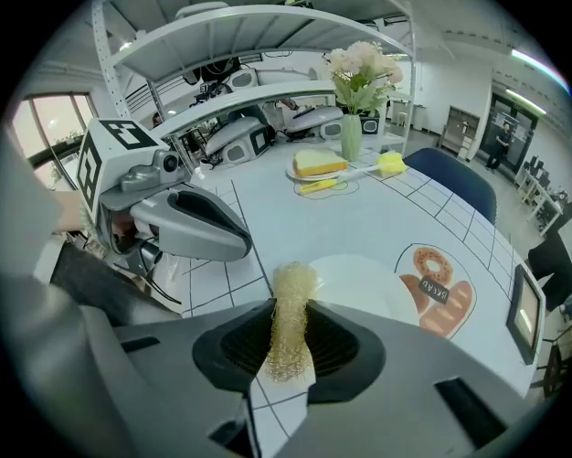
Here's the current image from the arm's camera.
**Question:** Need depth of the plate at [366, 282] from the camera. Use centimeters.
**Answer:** 13.6 cm.

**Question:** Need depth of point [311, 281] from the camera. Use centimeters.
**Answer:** 10.5 cm.

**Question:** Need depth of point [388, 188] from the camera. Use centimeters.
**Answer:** 24.6 cm.

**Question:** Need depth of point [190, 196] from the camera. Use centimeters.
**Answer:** 12.7 cm.

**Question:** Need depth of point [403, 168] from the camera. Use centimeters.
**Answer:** 26.0 cm.

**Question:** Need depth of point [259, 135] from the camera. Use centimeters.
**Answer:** 79.5 cm.

